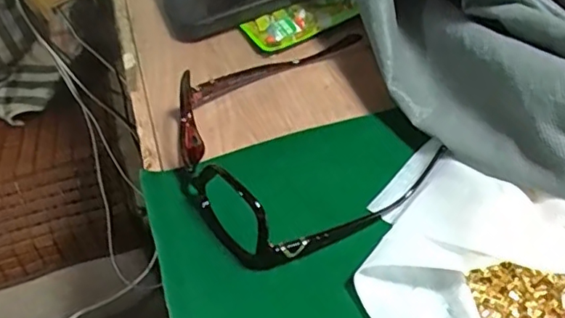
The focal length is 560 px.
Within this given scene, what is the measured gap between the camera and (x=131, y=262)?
0.894 metres

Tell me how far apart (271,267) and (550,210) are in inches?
6.12

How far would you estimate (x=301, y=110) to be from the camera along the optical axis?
0.393 m

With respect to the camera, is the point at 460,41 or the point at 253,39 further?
the point at 253,39

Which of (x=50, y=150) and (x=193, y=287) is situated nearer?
(x=193, y=287)

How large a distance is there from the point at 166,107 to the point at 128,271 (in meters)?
0.563

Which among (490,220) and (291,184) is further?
(291,184)

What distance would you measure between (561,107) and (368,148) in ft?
0.396

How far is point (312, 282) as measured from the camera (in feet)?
1.045

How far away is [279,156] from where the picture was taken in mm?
369

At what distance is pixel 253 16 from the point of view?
1.456 feet

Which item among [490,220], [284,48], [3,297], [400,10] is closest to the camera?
[490,220]

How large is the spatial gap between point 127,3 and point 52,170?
1.470ft

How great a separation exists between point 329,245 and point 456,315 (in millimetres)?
80

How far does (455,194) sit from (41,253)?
710 millimetres

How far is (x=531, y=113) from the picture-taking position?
0.967ft

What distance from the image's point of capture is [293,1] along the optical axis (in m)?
0.452

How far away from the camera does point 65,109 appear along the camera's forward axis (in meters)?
0.930

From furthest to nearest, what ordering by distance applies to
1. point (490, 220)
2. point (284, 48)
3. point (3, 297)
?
point (3, 297)
point (284, 48)
point (490, 220)

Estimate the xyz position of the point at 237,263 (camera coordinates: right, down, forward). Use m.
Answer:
(-0.026, 0.060, 0.324)

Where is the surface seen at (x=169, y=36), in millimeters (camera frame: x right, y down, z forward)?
(-89, -96, 446)

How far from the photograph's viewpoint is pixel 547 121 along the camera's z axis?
0.288 meters

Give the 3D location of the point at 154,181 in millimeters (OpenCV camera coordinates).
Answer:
(-81, 14, 358)
